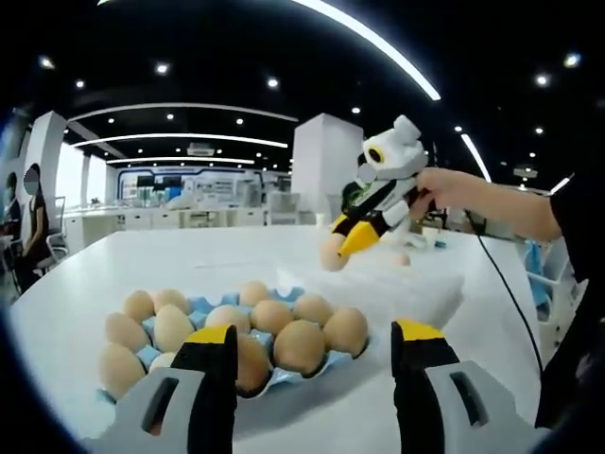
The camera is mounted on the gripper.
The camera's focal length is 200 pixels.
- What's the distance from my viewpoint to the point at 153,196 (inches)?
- about 169.5 in
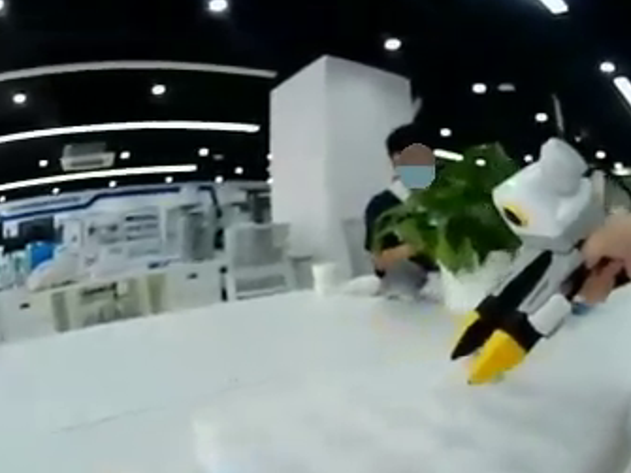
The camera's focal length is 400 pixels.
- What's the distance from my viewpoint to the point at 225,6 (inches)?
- about 99.4 in
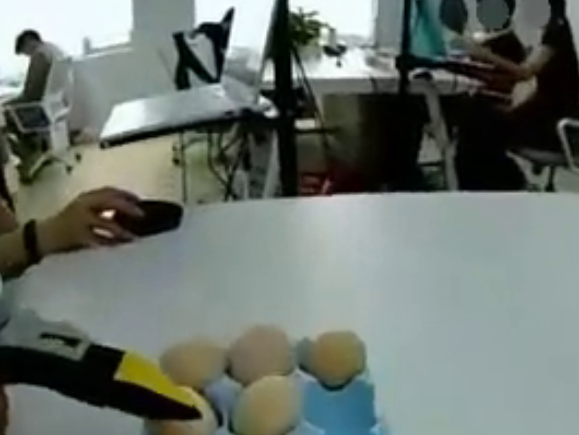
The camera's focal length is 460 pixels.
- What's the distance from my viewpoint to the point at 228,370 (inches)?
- about 11.6 in
